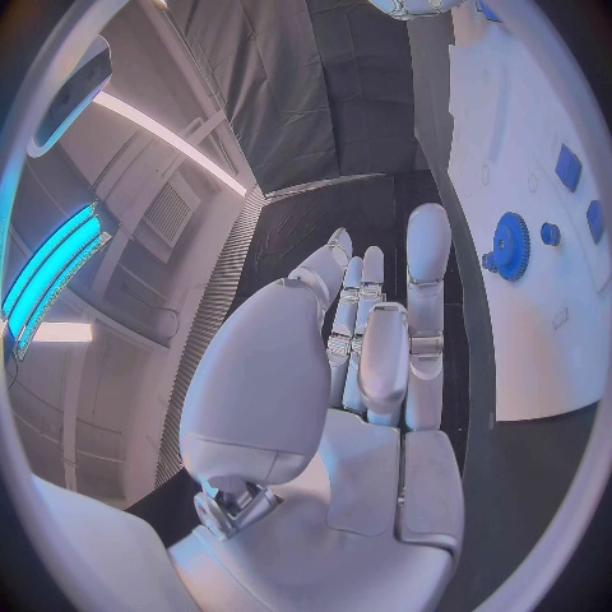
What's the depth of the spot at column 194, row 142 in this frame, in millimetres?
roughly 1216 mm
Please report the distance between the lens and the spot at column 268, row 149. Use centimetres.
roughly 102.7 cm
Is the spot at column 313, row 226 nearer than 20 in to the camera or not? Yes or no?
no
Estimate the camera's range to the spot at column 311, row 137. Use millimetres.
roughly 916 mm
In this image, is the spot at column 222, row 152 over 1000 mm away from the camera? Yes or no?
yes
